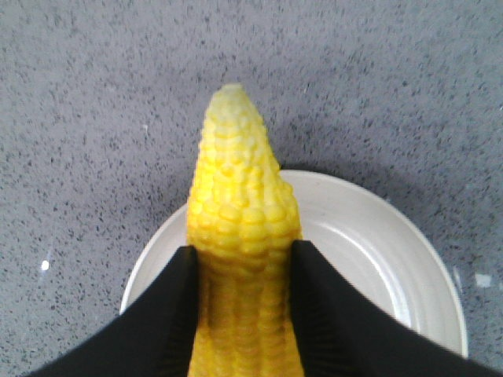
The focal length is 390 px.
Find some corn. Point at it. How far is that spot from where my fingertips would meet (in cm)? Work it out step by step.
Where the fingertips would meet: at (243, 269), depth ≈ 12.0 cm
Corn: at (244, 221), depth ≈ 10.7 cm
Forward = object depth - fingertip depth = 10.7 - 12.0 = -1.3 cm
Right of the fingertips ≈ 0.0 cm
Down from the fingertips ≈ -1.6 cm
Distance = √(forward² + right² + down²) = √((-1.3)² + 0.0² + (-1.6)²) = 2.1 cm
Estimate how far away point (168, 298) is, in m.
0.084
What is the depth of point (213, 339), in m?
0.107
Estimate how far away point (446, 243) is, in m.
0.252
